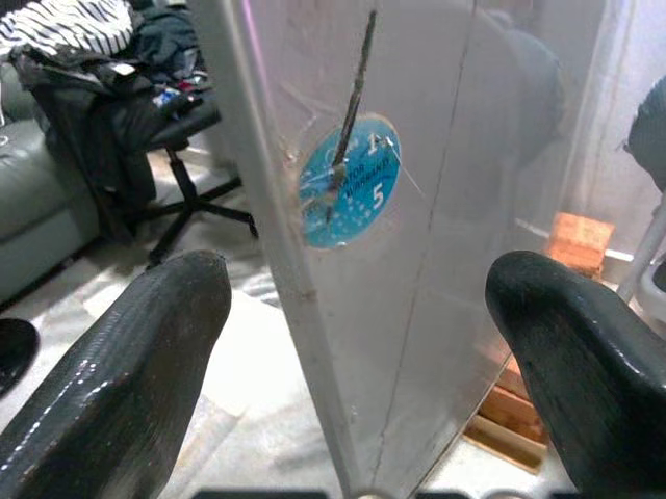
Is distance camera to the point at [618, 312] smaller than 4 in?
yes
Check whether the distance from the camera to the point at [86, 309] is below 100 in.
yes
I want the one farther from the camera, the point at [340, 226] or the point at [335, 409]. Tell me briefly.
The point at [335, 409], I'd say.
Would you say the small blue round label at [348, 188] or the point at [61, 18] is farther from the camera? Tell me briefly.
I think the point at [61, 18].
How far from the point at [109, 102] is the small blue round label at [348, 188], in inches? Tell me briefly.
They're about 39.3 in apart.
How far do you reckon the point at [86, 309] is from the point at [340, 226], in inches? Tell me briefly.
That's roughly 49.5 in.
